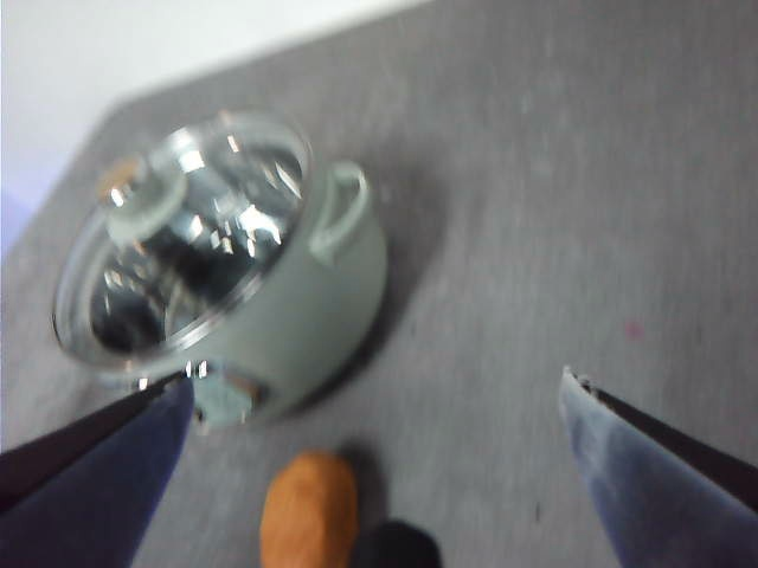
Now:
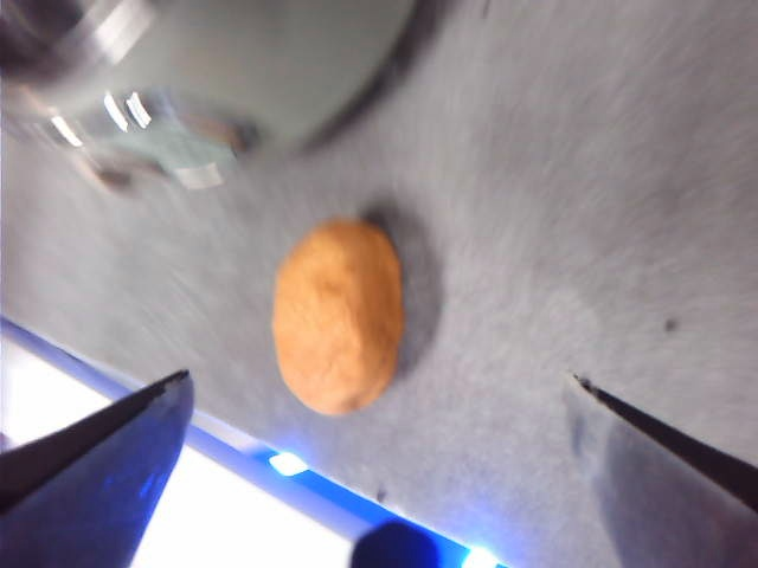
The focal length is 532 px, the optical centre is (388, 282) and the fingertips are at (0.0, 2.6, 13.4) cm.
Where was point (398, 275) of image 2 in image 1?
[356, 493]
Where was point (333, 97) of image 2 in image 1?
[316, 375]
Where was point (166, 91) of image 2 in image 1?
[222, 361]
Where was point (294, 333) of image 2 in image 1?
[276, 528]
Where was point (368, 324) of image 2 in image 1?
[331, 518]
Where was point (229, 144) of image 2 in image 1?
[251, 398]
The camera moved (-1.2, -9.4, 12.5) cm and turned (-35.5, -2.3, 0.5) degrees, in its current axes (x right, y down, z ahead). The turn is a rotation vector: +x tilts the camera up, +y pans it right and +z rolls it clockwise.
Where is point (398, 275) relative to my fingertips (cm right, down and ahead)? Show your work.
Match in image 1: (356, 493)
Lens distortion: small
Corrected for the turn = (356, 493) rotated by (35.5, 2.3, -0.5) degrees = (379, 151)
Disparity in y = 151 - 275 = -124 px
Pixels from centre = 151 - 282 = -131 px
Depth = (focal length * move down - pixels from centre * move ahead) / disparity = (532 * (-9.4) - (-131) * 12.5) / (-124) = (-5000.8 - (-1637.5)) / (-124) = -3363.3 / (-124) = 27.1 cm
Right of the camera = (x - centre x) * depth / focal length = (398 - 388) * 27.1 / 532 = 0.5 cm
Down from the camera = (y - centre y) * depth / focal length = (275 - 282) * 27.1 / 532 = -0.4 cm
From the fingertips = (right, down, depth) - fingertips = (0.5, -0.4, 27.1) - (0.0, 2.6, 13.4) = (0.5, -3.0, 13.7) cm
Between the fingers? no
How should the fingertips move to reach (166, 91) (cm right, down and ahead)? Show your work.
Match in image 1: (222, 361)
Lens distortion: small
Corrected for the turn = (222, 361) rotated by (35.5, 2.3, -0.5) degrees = (228, 13)
Disparity in y = 13 - 91 = -78 px
Pixels from centre = 13 - 282 = -269 px
Depth = (focal length * move down - pixels from centre * move ahead) / disparity = (532 * (-9.4) - (-269) * 12.5) / (-78) = (-5000.8 - (-3362.5)) / (-78) = -1638.3 / (-78) = 21.0 cm
Right of the camera = (x - centre x) * depth / focal length = (166 - 388) * 21.0 / 532 = -8.8 cm
Down from the camera = (y - centre y) * depth / focal length = (91 - 282) * 21.0 / 532 = -7.5 cm
From the fingertips = (right, down, depth) - fingertips = (-8.8, -7.5, 21.0) - (0.0, 2.6, 13.4) = (-8.8, -10.1, 7.6) cm
Between the fingers? no
